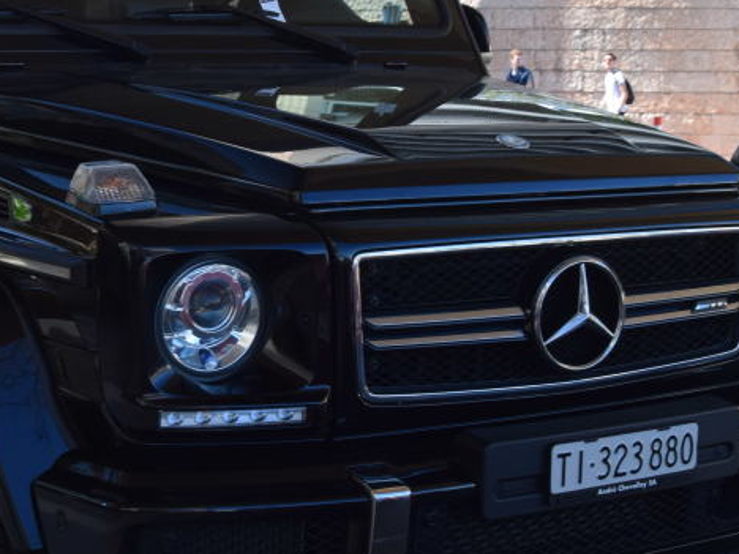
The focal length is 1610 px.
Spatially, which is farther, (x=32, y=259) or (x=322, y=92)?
(x=322, y=92)

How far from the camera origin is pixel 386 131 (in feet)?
10.4

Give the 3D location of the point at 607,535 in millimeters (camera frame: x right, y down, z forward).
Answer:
(440, 481, 3058)

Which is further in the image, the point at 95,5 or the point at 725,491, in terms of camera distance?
the point at 95,5

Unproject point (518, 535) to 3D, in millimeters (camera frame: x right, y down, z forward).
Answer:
(263, 459, 2911)

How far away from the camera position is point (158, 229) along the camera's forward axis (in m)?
2.64

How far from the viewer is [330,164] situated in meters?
2.88

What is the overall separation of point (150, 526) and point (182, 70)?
5.03 feet

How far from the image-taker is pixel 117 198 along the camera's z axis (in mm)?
2722

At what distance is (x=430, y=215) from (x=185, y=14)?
1452 mm

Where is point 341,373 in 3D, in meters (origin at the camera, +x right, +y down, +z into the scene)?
(-0.05, 0.16, 2.78)

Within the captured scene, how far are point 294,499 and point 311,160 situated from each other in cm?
63

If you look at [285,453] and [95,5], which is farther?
[95,5]

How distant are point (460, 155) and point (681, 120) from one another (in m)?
25.5

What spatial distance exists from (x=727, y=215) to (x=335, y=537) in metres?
1.13

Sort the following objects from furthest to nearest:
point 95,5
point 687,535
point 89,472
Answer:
point 95,5 → point 687,535 → point 89,472

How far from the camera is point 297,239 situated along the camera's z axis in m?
2.73

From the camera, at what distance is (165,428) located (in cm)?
268

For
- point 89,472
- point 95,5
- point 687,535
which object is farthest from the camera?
point 95,5

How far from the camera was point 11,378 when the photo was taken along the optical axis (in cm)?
276

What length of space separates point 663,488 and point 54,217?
1229 mm

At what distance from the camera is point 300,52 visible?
4.13 m

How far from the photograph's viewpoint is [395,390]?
2.84 meters
